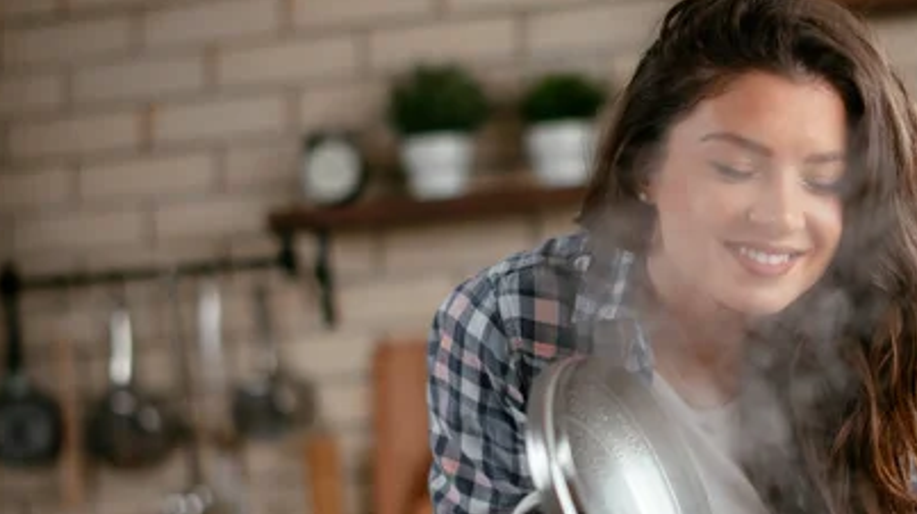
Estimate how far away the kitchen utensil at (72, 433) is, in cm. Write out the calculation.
Edges: (64, 339), (74, 506)
Actual span ≈ 33.3 cm
Span in the image = √((74 − 64)² + (506 − 339)²) = 167 px
Focal length ≈ 1610 px
Distance = focal length × actual span ÷ span in the image = 1610 × 33.3 ÷ 167 = 321.0 cm
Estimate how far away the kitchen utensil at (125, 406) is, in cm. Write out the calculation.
Edges: (110, 316), (175, 447)
Actual span ≈ 28.6 cm
Span in the image = √((175 − 110)² + (447 − 316)²) = 146 px
Distance = focal length × actual span ÷ span in the image = 1610 × 28.6 ÷ 146 = 315.4 cm
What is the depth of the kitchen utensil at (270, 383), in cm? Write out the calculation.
Edges: (263, 285), (262, 438)
Actual span ≈ 29.4 cm
Span in the image = √((263 − 262)² + (438 − 285)²) = 153 px
Distance = focal length × actual span ÷ span in the image = 1610 × 29.4 ÷ 153 = 309.4 cm
